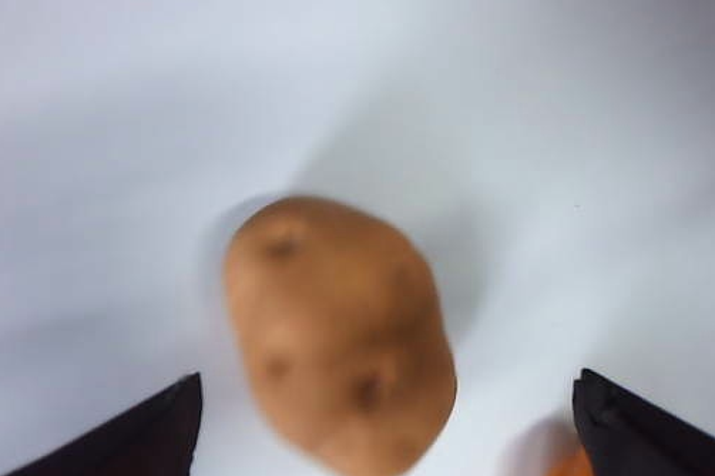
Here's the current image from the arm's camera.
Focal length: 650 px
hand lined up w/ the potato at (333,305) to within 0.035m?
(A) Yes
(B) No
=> A
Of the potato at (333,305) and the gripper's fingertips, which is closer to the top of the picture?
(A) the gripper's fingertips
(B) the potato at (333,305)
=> B
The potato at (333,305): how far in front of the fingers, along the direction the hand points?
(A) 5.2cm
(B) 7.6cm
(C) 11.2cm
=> A
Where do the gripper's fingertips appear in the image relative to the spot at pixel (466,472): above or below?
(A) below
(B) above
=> B
